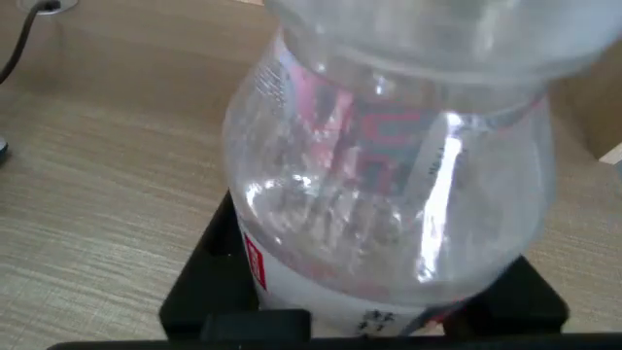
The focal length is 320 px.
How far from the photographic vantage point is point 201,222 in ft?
0.697

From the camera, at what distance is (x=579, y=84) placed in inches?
12.24

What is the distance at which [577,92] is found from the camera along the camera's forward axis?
0.309 m

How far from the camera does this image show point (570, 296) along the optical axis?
0.647ft
